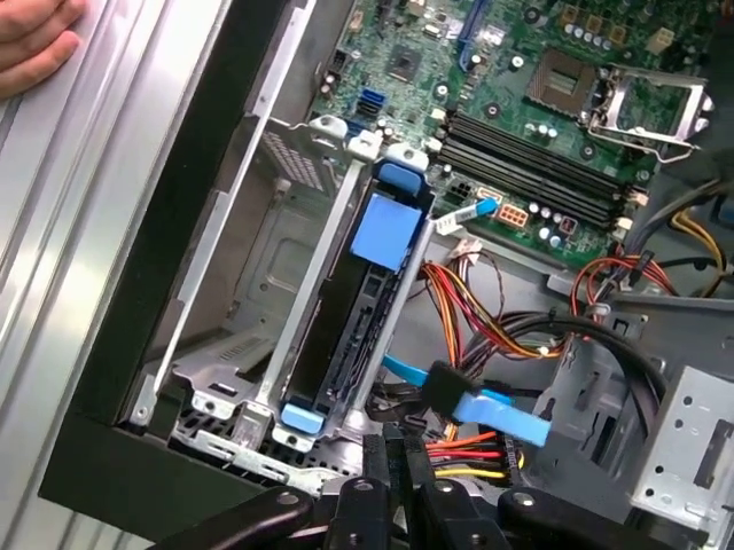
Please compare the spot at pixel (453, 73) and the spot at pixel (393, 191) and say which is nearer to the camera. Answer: spot at pixel (393, 191)
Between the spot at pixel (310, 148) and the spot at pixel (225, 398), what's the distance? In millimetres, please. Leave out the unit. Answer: 117
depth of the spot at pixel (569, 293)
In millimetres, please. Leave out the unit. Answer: 327
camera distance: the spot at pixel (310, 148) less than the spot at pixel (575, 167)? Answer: yes
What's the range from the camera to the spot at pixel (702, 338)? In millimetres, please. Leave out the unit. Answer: 222
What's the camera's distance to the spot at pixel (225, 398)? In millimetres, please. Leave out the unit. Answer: 187
